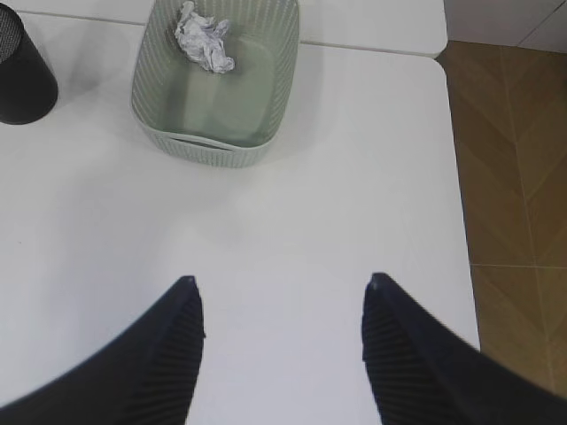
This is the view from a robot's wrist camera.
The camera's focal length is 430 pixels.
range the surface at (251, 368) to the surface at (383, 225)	21.6 centimeters
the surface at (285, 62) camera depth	51.6 centimeters
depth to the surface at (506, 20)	138.4 centimeters
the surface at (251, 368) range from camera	44.2 centimeters
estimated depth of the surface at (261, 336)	45.3 centimeters
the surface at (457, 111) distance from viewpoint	139.4 centimeters
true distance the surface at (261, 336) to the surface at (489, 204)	107.6 centimeters
